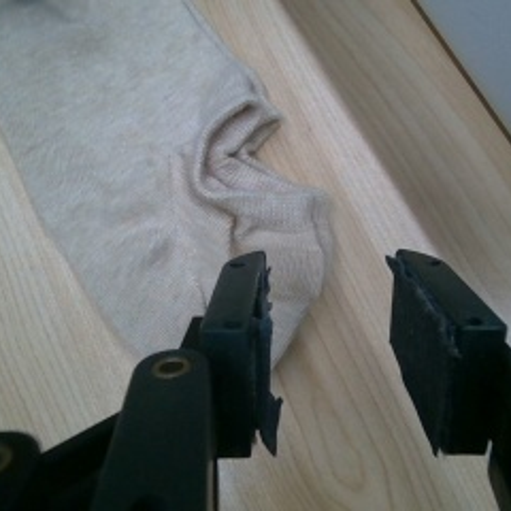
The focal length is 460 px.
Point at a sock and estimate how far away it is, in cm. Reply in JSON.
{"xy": [128, 179], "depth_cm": 16.5}
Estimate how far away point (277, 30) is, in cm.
17.7
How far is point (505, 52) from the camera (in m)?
0.140
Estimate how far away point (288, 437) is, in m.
0.146
